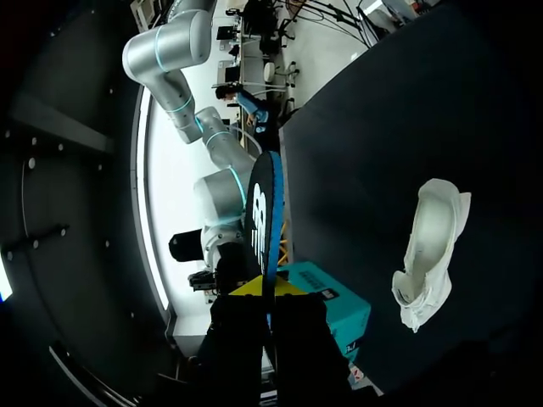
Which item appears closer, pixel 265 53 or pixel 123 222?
pixel 123 222

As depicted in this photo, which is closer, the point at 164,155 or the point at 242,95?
the point at 242,95

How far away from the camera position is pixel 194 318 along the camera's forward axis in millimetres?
3097

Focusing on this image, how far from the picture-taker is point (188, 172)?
2880mm

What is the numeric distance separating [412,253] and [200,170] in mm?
3153

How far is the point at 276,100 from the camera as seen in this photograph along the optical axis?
116.84 inches

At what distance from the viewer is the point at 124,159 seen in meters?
2.23

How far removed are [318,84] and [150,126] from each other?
9.791ft

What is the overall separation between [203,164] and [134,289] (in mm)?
2726

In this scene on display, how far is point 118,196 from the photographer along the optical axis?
2245 mm

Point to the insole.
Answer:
[265, 212]

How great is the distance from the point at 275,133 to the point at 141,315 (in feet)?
13.83

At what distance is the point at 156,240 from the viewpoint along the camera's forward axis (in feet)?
9.36

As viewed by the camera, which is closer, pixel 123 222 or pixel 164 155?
pixel 123 222

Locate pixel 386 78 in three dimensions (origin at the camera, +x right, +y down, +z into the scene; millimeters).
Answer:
(263, -293, 259)

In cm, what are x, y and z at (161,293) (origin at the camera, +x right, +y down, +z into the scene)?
(-198.7, 157.3, 257.9)

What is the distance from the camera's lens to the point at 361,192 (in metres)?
0.43

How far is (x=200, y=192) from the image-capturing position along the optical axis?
333 millimetres
